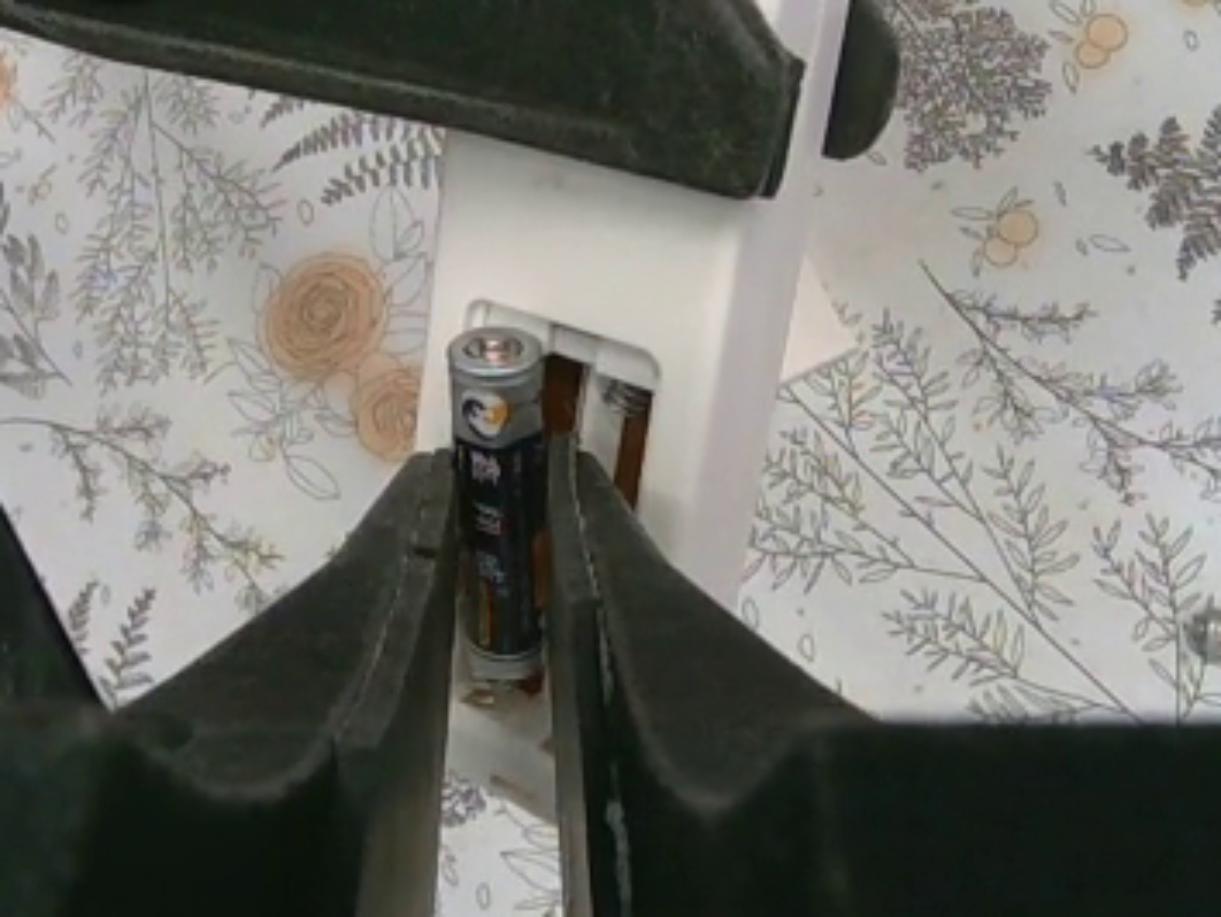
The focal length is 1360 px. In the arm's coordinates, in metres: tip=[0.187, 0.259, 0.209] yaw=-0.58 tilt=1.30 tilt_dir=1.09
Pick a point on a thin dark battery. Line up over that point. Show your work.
Thin dark battery: pixel (494, 360)
Spot straight below the gripper: (502, 482)
Gap right in the picture ≈ 0.004 m
Gap up in the picture ≈ 0.008 m
Picture right, in the arm's axes = (cos(yaw), sin(yaw)) = (cos(-0.58), sin(-0.58)) = (0.836, -0.548)
Picture up, in the arm's axes = (-sin(yaw), cos(yaw)) = (0.548, 0.836)
Move = gap right × picture right + gap up × picture up = 0.004 × (0.836, -0.548) + 0.008 × (0.548, 0.836) = (0.008, 0.004) m
Target = tip + move = (0.187, 0.259) + (0.008, 0.004) = (0.195, 0.263) m
Length of the move = √(0.008² + 0.004²) = 0.009 m
Already lined up (within 0.02 m)? 0.009 < 0.02, so yes
